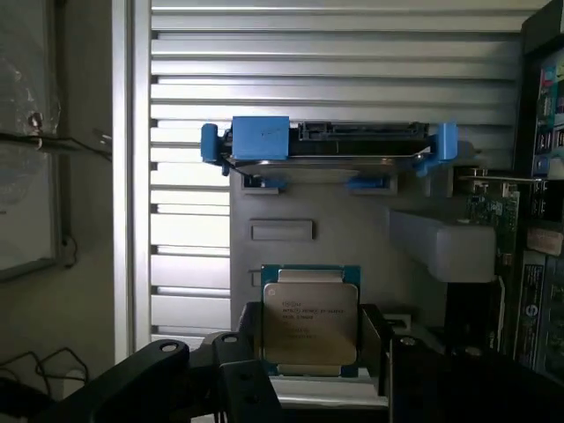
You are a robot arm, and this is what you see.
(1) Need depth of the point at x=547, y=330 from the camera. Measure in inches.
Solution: About 11.4 inches
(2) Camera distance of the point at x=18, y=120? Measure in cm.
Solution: About 100.5 centimeters
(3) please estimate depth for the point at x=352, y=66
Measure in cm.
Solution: About 30.9 centimeters
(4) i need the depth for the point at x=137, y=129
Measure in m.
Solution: About 0.325 meters
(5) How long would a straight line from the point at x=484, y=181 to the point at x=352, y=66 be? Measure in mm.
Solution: About 150 millimeters
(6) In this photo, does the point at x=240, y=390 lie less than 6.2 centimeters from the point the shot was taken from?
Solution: No
